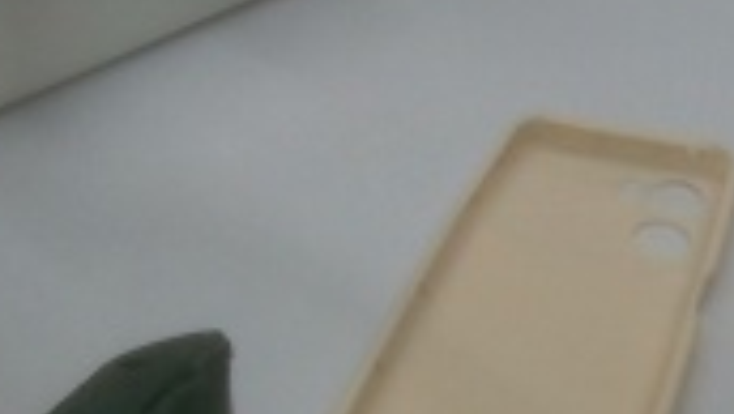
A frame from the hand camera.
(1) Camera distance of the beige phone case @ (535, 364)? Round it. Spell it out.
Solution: Ten inches
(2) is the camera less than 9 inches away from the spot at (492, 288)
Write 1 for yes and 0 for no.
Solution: 0
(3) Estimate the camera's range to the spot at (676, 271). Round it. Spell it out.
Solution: Eleven inches
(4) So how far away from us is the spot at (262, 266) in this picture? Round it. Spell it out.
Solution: Twelve inches
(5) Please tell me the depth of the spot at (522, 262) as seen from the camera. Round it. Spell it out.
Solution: Eleven inches
